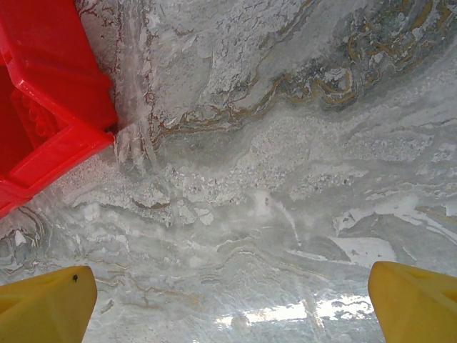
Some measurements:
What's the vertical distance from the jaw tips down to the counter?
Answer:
About 9.5 cm.
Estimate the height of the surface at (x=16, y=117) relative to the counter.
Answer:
About 3.0 cm.
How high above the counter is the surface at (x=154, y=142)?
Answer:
About 0.0 cm.
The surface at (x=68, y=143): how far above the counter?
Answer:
About 4.1 cm.
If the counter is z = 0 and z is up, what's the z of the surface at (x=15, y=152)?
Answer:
About 3.9 cm.
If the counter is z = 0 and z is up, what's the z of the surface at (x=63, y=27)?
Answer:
About 2.9 cm.
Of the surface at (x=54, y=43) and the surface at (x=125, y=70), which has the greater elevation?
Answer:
The surface at (x=54, y=43).
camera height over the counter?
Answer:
About 17.6 cm.
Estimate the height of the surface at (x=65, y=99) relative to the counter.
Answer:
About 5.4 cm.
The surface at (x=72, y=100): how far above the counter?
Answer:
About 4.8 cm.
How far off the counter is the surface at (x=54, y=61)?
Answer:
About 5.2 cm.
